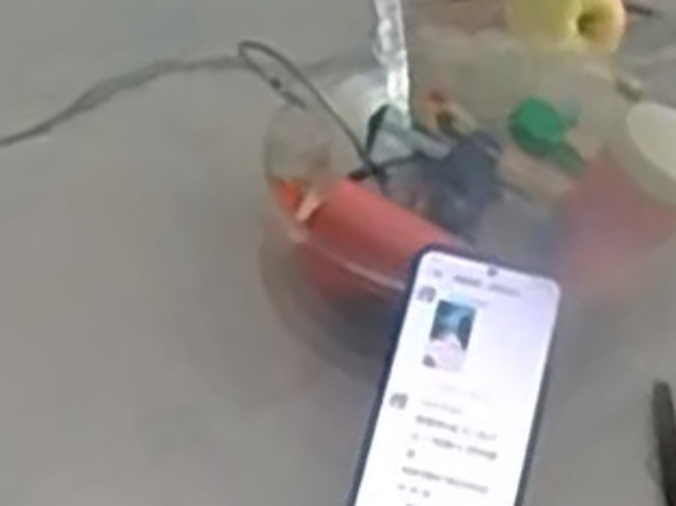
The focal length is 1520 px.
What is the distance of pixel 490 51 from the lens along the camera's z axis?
3.262 feet

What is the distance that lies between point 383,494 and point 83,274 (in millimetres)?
289

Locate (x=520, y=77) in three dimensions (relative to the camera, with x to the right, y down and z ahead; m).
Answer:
(0.117, -0.113, 0.972)

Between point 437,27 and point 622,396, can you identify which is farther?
point 437,27

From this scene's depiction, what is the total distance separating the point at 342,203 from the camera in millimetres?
809

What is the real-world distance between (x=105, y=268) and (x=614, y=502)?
344 mm

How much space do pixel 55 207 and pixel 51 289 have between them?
0.05 meters

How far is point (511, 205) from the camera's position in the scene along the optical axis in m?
0.85

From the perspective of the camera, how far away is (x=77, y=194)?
0.92 meters

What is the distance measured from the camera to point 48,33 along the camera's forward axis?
1117 mm

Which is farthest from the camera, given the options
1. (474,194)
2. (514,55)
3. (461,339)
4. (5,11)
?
(5,11)

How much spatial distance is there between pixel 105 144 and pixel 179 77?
14.6cm

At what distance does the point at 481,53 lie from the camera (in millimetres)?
998

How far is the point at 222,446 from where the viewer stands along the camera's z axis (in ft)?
2.60

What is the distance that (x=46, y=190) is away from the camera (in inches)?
36.17

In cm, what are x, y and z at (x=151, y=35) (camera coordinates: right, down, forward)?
(-13.9, -16.2, 113.0)

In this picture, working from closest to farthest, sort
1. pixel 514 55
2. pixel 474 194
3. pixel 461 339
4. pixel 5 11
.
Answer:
pixel 461 339
pixel 474 194
pixel 514 55
pixel 5 11

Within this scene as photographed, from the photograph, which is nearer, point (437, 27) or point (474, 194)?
point (474, 194)

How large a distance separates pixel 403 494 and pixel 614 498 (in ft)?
0.37

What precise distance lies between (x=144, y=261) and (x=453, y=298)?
0.816ft

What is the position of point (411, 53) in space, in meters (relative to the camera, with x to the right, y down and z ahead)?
(0.048, -0.131, 0.991)

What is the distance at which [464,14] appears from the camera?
105.5cm
